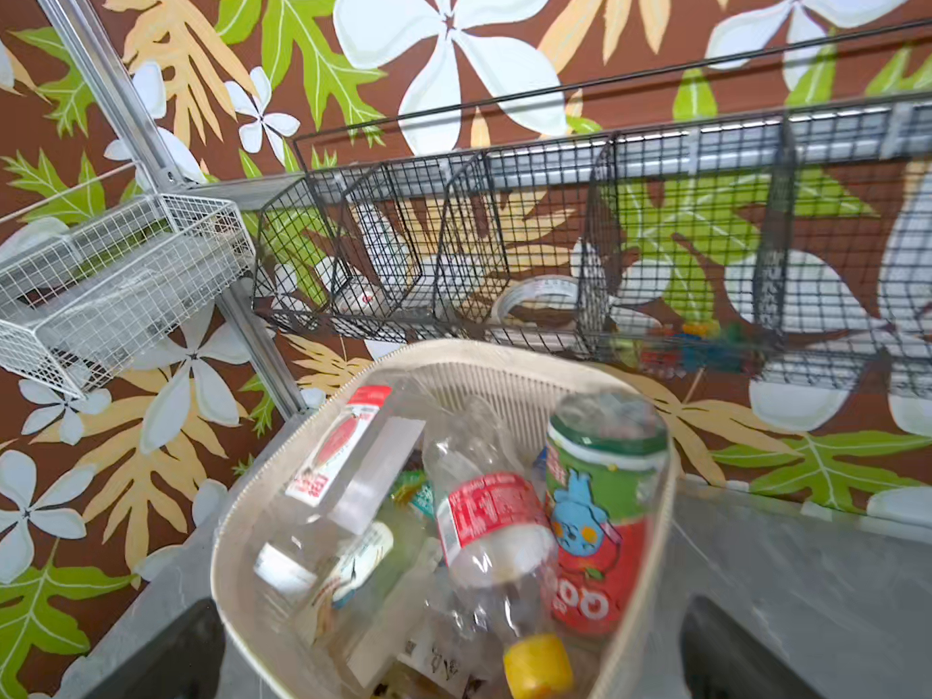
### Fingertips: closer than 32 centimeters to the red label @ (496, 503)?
Yes.

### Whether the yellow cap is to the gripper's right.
Yes.

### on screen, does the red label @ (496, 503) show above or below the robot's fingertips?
Above.

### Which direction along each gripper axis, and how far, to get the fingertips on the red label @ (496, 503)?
Right: 2.5 centimeters, down: 8.3 centimeters, forward: 12.5 centimeters.

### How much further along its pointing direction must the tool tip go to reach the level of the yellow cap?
7.6 centimeters.

